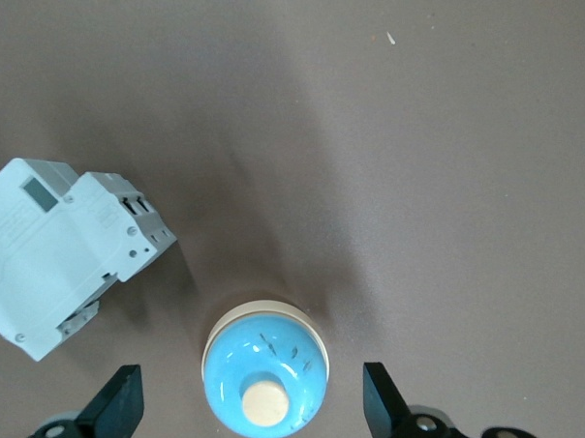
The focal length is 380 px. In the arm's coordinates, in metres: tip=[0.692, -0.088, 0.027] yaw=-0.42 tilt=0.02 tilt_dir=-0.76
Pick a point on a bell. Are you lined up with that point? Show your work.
Bell: pixel (266, 371)
Spot straight below the gripper: (252, 369)
Gap right in the image: about 0.006 m
Gap up in the image: about 0.001 m
Image right, in the arm's axes = (cos(yaw), sin(yaw)) = (cos(-0.42), sin(-0.42)) = (0.913, -0.408)
Image up, in the arm's axes = (-sin(yaw), cos(yaw)) = (0.408, 0.913)
Move = gap right * image right + gap up * image up = 0.006 * (0.913, -0.408) + 0.001 * (0.408, 0.913) = (0.006, -0.002) m
New position = tip + move = (0.692, -0.088) + (0.006, -0.002) = (0.698, -0.090) m
Distance to move = sqrt(0.006^2 + (-0.002)^2) = 0.006 m
Lined up (within 0.02 m)? 0.006 < 0.02, so yes
